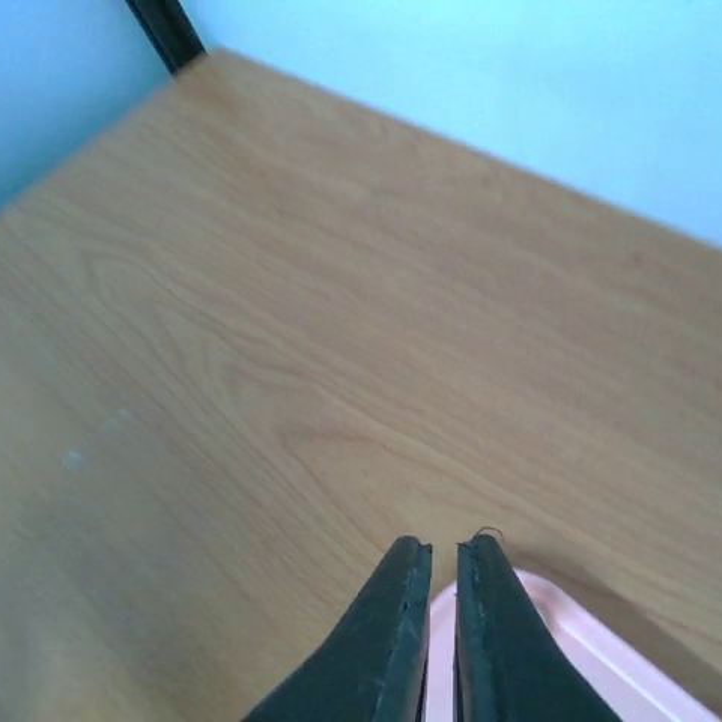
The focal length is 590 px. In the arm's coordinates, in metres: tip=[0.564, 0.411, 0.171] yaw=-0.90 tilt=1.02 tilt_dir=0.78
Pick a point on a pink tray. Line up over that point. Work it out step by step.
Pink tray: at (638, 691)
Going straight down, the gripper lands at: (519, 660)
Gap right in the image ≈ 0.043 m
Gap up in the image ≈ -0.011 m
Image right, in the arm's axes = (cos(yaw), sin(yaw)) = (cos(-0.90), sin(-0.90)) = (0.622, -0.783)
Image up, in the arm's axes = (-sin(yaw), cos(yaw)) = (0.783, 0.622)
Move = gap right × image right + gap up × image up = 0.043 × (0.622, -0.783) + (-0.011) × (0.783, 0.622) = (0.018, -0.041) m
Goal = tip + move = (0.564, 0.411) + (0.018, -0.041) = (0.582, 0.370) m
Distance to move = √(0.018² + (-0.041)²) = 0.045 m
Lined up before the move (within 0.02 m)? 0.045 ≥ 0.02, so no
